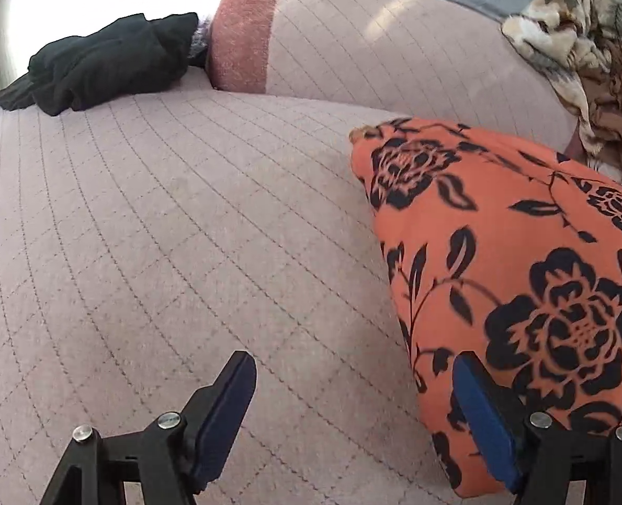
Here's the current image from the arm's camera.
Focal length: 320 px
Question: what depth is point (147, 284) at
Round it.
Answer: Roughly 19 centimetres.

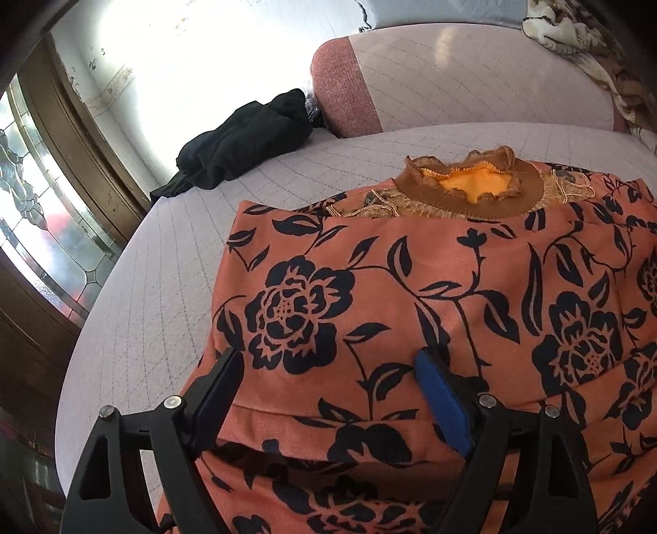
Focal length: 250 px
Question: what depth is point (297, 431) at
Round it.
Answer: Roughly 10 centimetres.

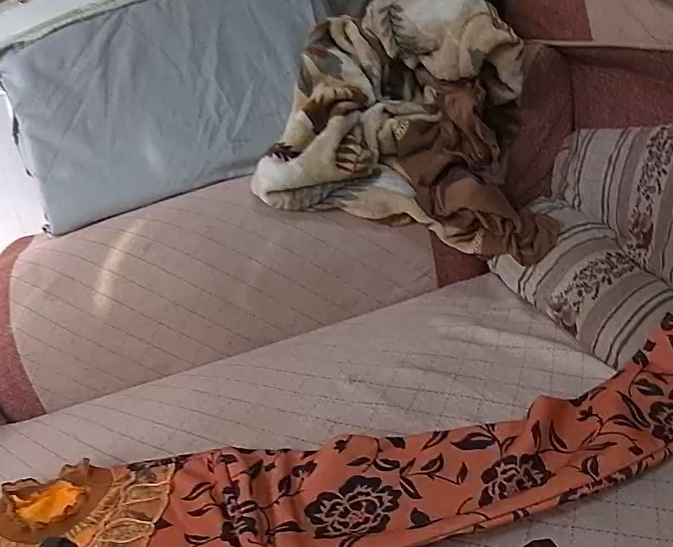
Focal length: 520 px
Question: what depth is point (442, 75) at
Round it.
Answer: Roughly 70 centimetres.

